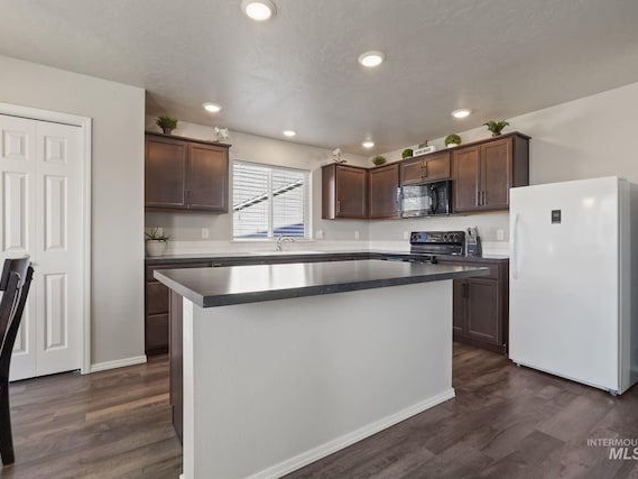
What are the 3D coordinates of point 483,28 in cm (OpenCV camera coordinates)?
(106, -135, 214)

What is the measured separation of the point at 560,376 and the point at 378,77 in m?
2.90

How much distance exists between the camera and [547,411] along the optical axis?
2215mm

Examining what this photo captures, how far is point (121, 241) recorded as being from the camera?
2.89 m

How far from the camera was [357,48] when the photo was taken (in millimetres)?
2350

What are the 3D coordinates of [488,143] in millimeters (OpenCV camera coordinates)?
(1854, -1060, 3650)

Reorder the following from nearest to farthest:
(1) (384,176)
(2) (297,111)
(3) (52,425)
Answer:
(3) (52,425) < (2) (297,111) < (1) (384,176)

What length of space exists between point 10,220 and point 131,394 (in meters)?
1.67

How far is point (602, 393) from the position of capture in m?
2.49

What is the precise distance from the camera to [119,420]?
78.9 inches

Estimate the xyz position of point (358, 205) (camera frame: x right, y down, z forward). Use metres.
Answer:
(0.60, -0.52, 5.09)

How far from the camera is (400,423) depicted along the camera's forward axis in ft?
6.65

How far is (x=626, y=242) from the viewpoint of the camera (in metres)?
2.50

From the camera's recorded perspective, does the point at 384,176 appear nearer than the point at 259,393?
No

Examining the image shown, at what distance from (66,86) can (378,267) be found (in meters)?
2.91

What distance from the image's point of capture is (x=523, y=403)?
231 centimetres

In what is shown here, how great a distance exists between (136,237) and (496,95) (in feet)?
12.0

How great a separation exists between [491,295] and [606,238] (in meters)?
1.15

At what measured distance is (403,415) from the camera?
2.07 m

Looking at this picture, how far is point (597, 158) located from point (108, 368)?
16.1ft

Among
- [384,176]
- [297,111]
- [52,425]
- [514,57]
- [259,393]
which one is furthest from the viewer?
[384,176]

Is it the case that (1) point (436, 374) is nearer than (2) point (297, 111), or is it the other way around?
(1) point (436, 374)

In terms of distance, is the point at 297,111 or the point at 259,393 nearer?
the point at 259,393
